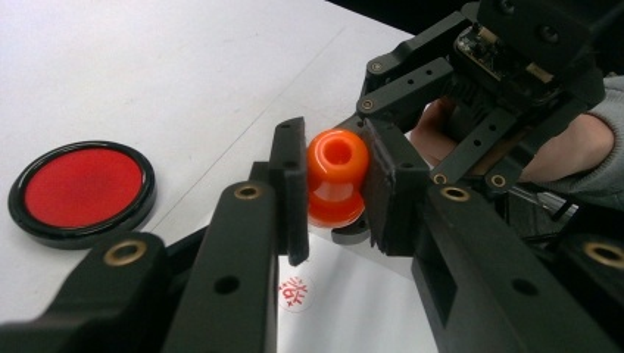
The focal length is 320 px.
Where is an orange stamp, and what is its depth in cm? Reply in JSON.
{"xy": [336, 178], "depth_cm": 9.8}
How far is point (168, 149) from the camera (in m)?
0.219
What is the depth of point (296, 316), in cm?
16.6
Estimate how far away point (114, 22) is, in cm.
30.4
